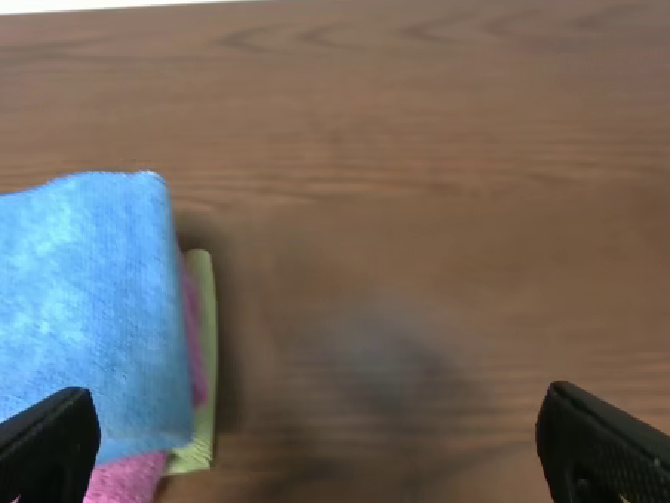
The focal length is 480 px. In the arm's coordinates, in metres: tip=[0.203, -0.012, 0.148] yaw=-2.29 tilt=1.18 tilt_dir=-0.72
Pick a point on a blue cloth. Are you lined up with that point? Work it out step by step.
Blue cloth: at (6, 297)
Spot straight below the gripper: below the image
Offset right in the image ≈ -0.119 m
Offset up in the image ≈ 0.070 m
Image right, in the arm's axes = (cos(yaw), sin(yaw)) = (cos(-2.29), sin(-2.29)) = (-0.659, -0.752)
Image up, in the arm's axes = (-sin(yaw), cos(yaw)) = (0.752, -0.659)
Move = offset right × image right + offset up × image up = -0.119 × (-0.659, -0.752) + 0.070 × (0.752, -0.659) = (0.131, 0.043) m
Target = tip + move = (0.203, -0.012) + (0.131, 0.043) = (0.334, 0.031) m
Length of the move = √(0.131² + 0.043²) = 0.138 m
Lined up (within 0.02 m)? 0.138 ≥ 0.02, so no
